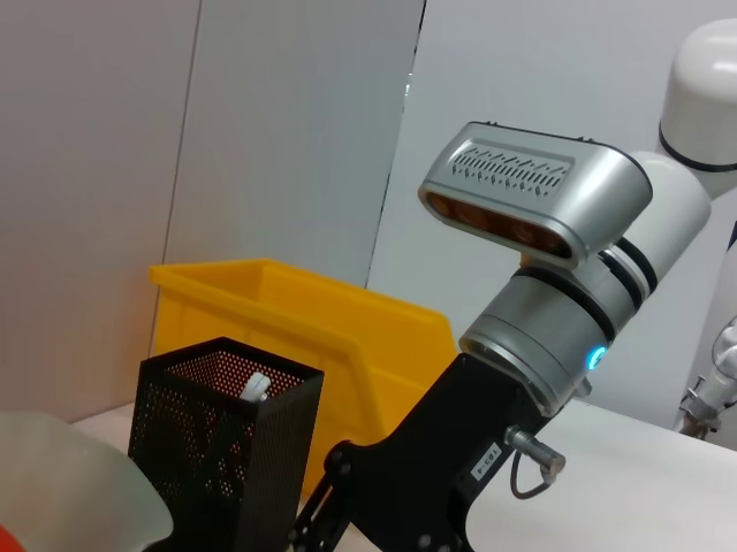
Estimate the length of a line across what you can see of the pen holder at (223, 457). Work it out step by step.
Real span ≈ 9.5 cm
Opposite edges: (131, 436), (306, 461)
Apparent span = √((306 - 131)² + (461 - 436)²) = 177 px
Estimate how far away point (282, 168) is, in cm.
66.9
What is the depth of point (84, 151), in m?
0.459
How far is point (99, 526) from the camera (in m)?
0.342
